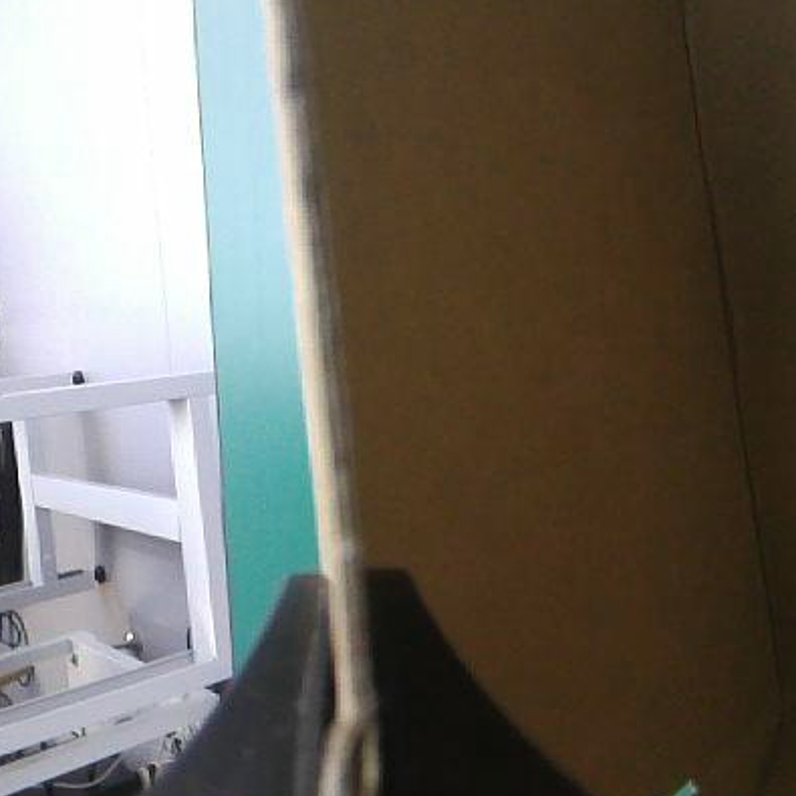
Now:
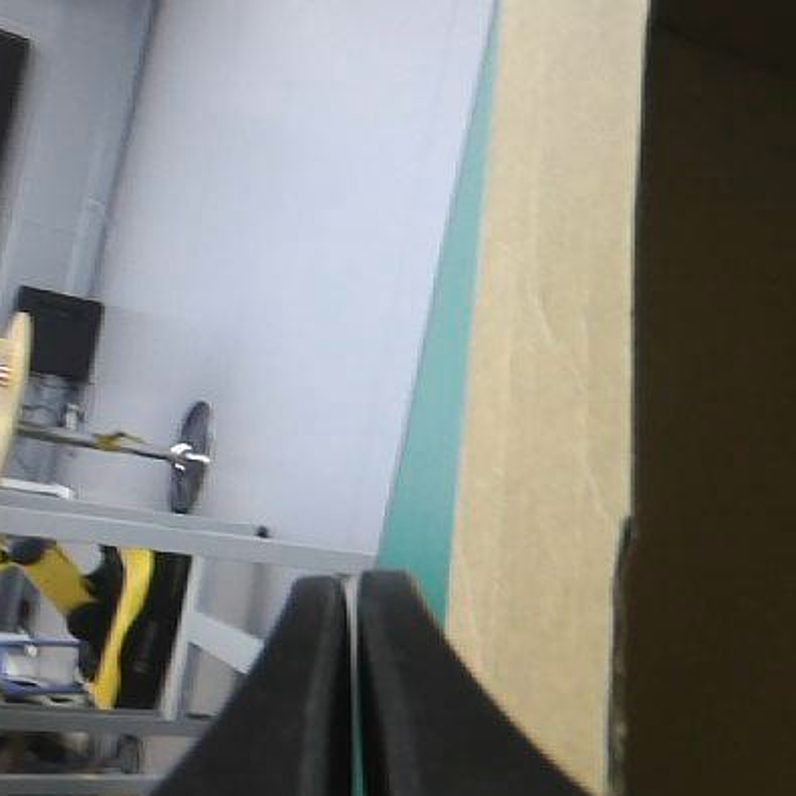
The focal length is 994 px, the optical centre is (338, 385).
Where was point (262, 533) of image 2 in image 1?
[79, 379]
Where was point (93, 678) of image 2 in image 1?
out of view
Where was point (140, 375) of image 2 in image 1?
out of view
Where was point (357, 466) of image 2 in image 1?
[158, 283]
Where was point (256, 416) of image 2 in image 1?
[34, 257]
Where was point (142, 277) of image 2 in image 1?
out of view
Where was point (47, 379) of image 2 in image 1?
out of view
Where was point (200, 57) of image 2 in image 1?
out of view
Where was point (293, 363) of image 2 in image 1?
[57, 191]
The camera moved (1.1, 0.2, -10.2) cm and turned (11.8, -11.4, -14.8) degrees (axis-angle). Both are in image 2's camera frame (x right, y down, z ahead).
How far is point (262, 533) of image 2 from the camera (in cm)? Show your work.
Same point in image 1: (79, 379)
Lens distortion: small
Corrected for the turn = (79, 379) rotated by (-11.8, 11.4, 14.8) degrees = (262, 541)
Disparity in y = 541 - 533 = 8 px, too small to triangulate
Estimated depth ≈ 337.4 cm
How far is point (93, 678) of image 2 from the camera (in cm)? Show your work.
Same point in image 1: out of view, so can't triangulate
Estimated depth ≈ 423.1 cm
